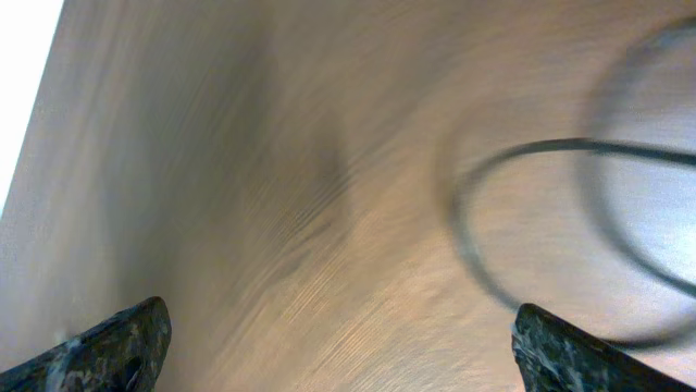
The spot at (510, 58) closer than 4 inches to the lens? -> no
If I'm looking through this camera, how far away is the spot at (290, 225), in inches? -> 12.5 inches
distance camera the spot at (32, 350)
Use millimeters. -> 538 millimeters
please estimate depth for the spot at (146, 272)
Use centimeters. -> 40.7 centimeters
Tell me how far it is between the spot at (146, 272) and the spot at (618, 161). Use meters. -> 0.456 meters
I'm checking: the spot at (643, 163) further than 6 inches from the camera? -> yes
